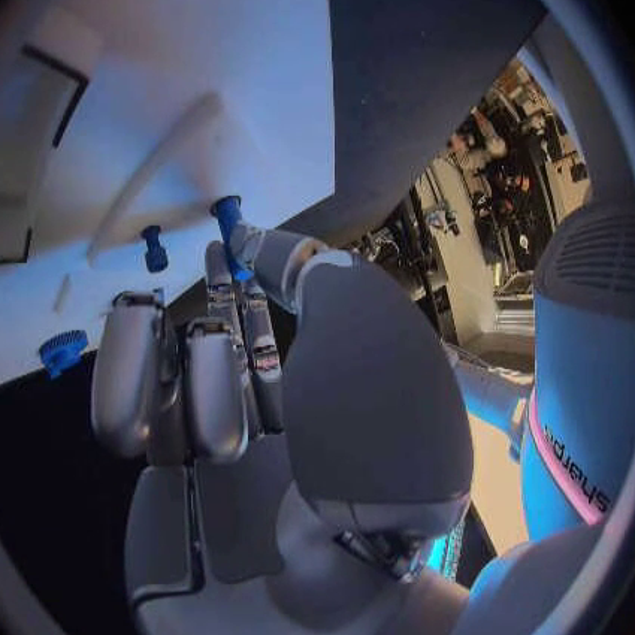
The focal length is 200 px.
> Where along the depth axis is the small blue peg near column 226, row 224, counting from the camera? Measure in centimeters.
10.7 centimeters.
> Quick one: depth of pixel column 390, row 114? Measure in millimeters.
117 millimeters.
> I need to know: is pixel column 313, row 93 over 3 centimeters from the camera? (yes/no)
Yes.
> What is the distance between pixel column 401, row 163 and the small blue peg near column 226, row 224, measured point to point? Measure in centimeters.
22.2 centimeters.
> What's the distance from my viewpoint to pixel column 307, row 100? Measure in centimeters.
7.9 centimeters.
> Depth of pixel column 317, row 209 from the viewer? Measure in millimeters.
240 millimeters.
